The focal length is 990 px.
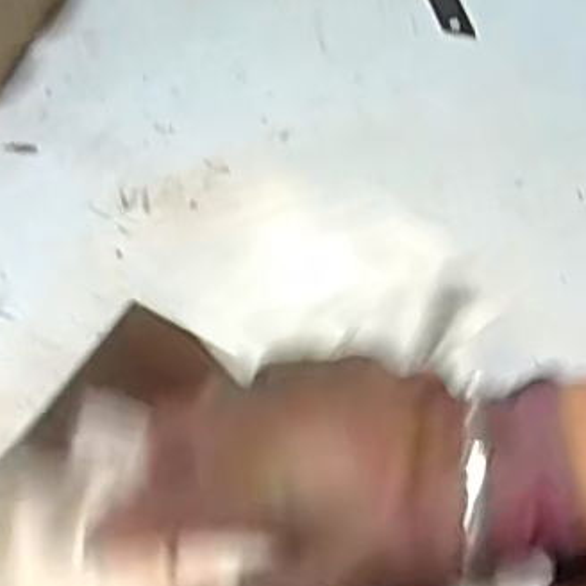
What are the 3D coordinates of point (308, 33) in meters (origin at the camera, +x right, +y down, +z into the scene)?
(0.009, -0.141, 0.549)

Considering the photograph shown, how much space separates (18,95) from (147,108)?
65mm

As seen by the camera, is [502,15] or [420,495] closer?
[420,495]

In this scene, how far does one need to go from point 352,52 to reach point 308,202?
0.11 m

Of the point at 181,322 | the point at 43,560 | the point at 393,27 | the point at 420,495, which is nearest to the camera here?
the point at 420,495

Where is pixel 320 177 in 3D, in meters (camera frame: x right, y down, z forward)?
(0.014, -0.056, 0.491)

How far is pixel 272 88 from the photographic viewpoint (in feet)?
1.73

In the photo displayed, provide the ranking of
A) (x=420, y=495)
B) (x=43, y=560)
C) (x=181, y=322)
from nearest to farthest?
(x=420, y=495) → (x=43, y=560) → (x=181, y=322)

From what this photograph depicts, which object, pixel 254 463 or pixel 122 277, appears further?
pixel 122 277

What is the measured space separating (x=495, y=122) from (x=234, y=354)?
0.653 ft

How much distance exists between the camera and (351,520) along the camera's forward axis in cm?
29.4

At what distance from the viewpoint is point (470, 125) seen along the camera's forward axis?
1.688 feet

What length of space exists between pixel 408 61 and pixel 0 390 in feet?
0.89

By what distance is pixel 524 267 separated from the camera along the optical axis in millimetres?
462

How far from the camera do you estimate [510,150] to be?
19.91 inches

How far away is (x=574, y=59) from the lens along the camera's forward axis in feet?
1.77

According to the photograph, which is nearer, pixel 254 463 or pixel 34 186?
pixel 254 463

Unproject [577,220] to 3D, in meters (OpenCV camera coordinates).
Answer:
(0.140, -0.036, 0.483)

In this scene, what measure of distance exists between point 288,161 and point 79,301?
12.3 cm

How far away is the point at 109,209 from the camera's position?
1.595ft

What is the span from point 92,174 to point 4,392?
0.12m

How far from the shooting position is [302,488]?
0.30 meters

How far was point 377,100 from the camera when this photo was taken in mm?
525
